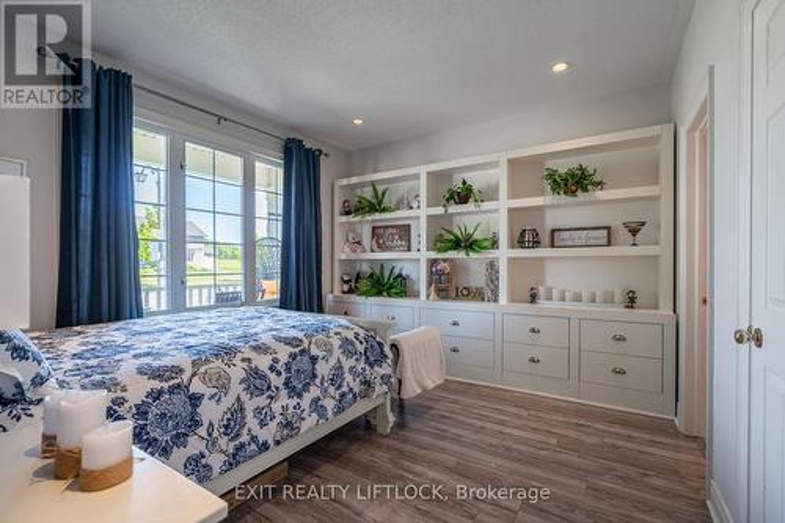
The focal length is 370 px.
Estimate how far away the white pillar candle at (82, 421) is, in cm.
75.5
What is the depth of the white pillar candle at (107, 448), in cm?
70.9
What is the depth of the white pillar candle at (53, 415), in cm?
80.0
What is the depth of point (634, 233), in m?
3.002
